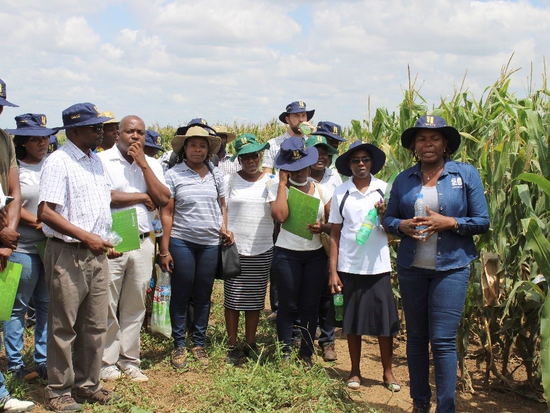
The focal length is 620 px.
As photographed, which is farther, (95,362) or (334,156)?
(334,156)

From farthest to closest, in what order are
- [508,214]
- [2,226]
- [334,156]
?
[334,156] > [508,214] > [2,226]

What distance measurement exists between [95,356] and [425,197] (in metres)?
2.58

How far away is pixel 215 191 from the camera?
215 inches

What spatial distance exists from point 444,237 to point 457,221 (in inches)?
5.6

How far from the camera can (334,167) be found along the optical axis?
705cm

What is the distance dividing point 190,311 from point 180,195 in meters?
1.65

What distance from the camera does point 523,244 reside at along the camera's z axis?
15.1 ft

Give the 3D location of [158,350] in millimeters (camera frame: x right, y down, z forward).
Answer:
(-1129, 1394, 6005)

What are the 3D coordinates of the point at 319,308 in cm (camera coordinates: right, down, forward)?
(44, 101, 615)

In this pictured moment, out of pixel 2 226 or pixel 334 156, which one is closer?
pixel 2 226

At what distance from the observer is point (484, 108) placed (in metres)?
6.03

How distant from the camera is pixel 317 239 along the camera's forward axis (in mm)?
5414

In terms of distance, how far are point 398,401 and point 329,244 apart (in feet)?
4.57

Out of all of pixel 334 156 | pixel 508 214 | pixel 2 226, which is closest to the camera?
pixel 2 226

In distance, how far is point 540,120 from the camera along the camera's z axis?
453cm

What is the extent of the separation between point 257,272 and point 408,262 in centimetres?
176

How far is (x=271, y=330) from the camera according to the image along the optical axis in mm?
6594

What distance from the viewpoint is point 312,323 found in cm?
550

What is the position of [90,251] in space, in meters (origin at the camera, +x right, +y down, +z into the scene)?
(-1.27, 0.31, 4.26)

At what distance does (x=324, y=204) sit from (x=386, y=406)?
1.77 m

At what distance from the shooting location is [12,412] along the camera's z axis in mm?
4303
